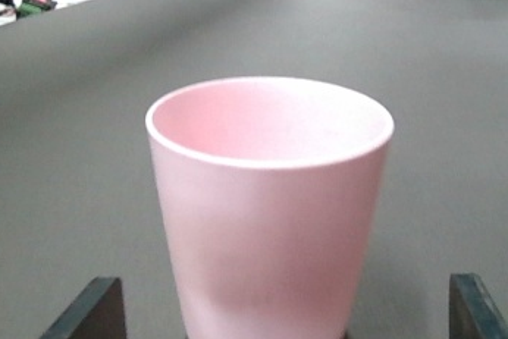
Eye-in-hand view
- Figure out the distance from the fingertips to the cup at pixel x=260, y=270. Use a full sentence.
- The separation between the fingertips and the cup at pixel x=260, y=270 measures 0.7 inches.
